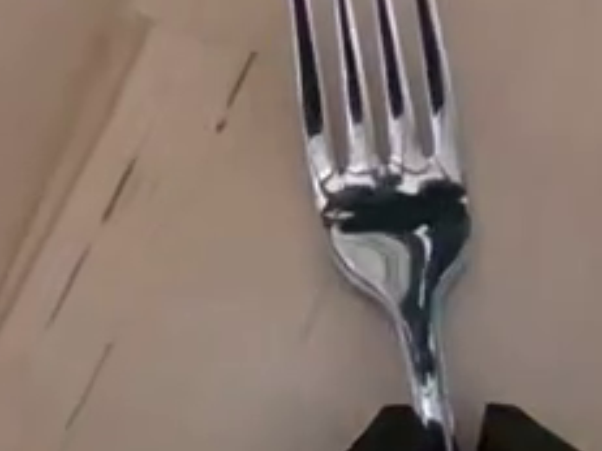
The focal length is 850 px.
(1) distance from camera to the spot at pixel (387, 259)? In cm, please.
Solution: Close to 10.0 centimeters.
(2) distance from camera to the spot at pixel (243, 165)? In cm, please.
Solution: Close to 11.1 centimeters.
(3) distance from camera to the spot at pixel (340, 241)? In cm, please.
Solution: Close to 10.1 centimeters.
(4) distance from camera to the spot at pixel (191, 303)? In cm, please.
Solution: Close to 10.6 centimeters.
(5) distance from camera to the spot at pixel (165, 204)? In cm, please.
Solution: Close to 11.0 centimeters.
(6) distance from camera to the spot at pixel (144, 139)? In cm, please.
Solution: Close to 11.3 centimeters.
